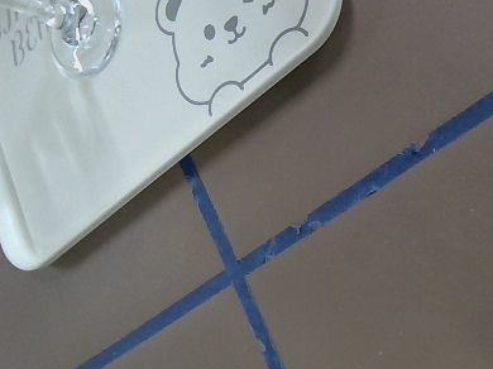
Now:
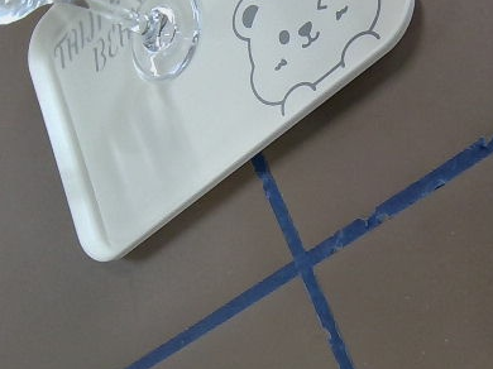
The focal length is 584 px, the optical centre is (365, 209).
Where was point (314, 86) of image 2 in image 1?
[241, 85]
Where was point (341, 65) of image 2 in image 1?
[269, 63]
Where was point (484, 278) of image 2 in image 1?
[418, 289]
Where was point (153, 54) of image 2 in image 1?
[73, 48]
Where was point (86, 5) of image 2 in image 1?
out of view
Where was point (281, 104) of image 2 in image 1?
[208, 104]
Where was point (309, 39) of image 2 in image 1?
[235, 35]
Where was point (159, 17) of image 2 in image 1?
[77, 8]
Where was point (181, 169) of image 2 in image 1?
[107, 172]
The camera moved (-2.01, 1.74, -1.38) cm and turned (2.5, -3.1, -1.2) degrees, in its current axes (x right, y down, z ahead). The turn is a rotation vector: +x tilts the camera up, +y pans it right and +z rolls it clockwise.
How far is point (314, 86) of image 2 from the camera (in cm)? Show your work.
Match in image 1: (241, 85)
Lens distortion: small
With the camera's turn undone = (241, 85) rotated by (-2.5, 3.1, 1.2) degrees = (277, 110)
Shift in x = 277 - 314 = -37 px
Pixels from centre = 277 - 365 = -88 px
Depth = (focal length * move right - pixels from centre * move ahead) / shift = (584 * (-2.01) - (-88) * (-1.38)) / (-37) = (-1173.84 - 121.44) / (-37) = -1295.28 / (-37) = 35.0 cm
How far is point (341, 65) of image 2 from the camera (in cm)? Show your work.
Match in image 1: (269, 63)
Lens distortion: small
With the camera's turn undone = (269, 63) rotated by (-2.5, 3.1, 1.2) degrees = (305, 89)
Shift in x = 305 - 341 = -36 px
Pixels from centre = 305 - 365 = -60 px
Depth = (focal length * move right - pixels from centre * move ahead) / shift = (584 * (-2.01) - (-60) * (-1.38)) / (-36) = (-1173.84 - 82.8) / (-36) = -1256.64 / (-36) = 34.9 cm
